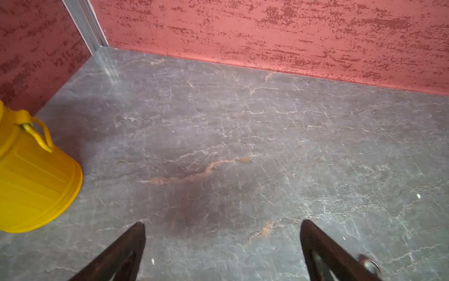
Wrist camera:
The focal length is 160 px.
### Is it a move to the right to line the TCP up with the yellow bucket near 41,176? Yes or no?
No.

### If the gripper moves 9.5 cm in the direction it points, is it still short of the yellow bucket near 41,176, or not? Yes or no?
No.

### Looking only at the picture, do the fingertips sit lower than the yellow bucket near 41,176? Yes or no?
Yes.

